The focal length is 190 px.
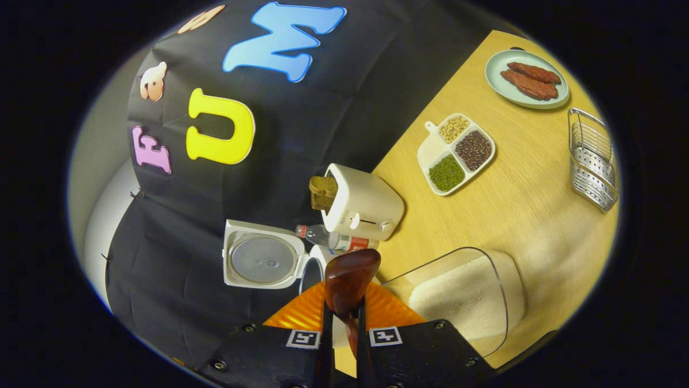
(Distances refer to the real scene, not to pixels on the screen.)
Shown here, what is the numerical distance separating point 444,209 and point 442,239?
6.5cm

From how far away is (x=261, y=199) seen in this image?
70.0cm

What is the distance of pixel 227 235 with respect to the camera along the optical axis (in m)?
0.376

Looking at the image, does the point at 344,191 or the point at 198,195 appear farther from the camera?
the point at 198,195

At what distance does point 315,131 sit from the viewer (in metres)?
0.546

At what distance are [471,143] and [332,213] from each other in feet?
1.063

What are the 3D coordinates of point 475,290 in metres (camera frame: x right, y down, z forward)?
(0.197, 0.159, 0.189)

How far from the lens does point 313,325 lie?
0.071 meters

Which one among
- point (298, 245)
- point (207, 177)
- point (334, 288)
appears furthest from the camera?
point (207, 177)

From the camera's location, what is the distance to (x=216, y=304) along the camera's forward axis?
78.1cm

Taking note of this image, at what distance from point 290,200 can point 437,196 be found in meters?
0.559

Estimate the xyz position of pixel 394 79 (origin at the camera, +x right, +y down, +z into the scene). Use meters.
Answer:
(0.143, -0.370, 0.417)

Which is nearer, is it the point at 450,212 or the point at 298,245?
the point at 450,212

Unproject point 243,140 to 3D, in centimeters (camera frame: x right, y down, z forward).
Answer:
(-33.5, -20.5, 52.7)

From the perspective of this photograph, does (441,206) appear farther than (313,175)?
No

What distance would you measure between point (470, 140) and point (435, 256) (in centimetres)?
25.6

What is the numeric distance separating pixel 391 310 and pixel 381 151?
58.8 centimetres

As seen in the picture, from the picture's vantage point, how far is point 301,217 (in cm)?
79.8

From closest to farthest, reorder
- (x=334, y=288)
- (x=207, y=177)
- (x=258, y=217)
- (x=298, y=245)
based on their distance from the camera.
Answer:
(x=334, y=288) < (x=298, y=245) < (x=207, y=177) < (x=258, y=217)

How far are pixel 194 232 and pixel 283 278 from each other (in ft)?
2.064

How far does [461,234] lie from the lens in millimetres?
266

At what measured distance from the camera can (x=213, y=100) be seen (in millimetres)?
407

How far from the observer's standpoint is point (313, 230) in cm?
41.6
